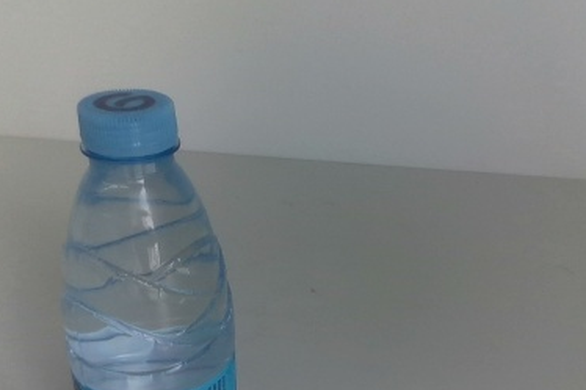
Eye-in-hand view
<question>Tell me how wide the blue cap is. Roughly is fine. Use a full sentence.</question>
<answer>The physical width of the blue cap comes out to 29 millimeters.</answer>
